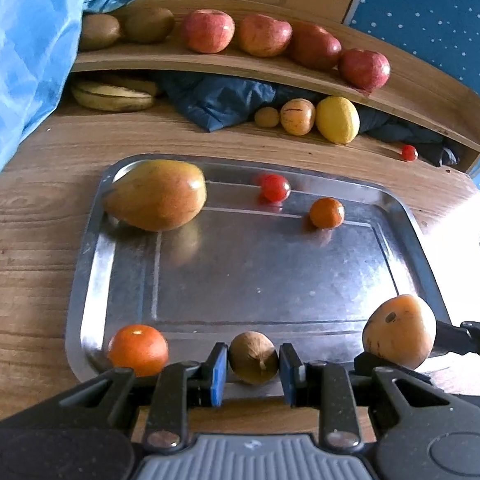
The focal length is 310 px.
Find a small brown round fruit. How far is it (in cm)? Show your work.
Pixel: (253, 358)
Endpoints: (250, 331), (255, 385)
Apparent size = √((255 - 250)² + (385 - 331)²) = 54 px
True size ≈ 2.7 cm
Depth = focal length × true size / apparent size = 310 × 2.7 / 54 = 15.5 cm
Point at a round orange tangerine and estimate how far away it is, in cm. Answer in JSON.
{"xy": [138, 348], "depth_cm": 15.0}
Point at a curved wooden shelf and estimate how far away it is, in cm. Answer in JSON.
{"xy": [332, 79], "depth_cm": 32.8}
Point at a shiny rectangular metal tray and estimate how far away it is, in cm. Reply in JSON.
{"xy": [275, 262], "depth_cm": 23.4}
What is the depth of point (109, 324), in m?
0.177
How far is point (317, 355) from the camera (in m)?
0.202
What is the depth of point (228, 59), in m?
0.289
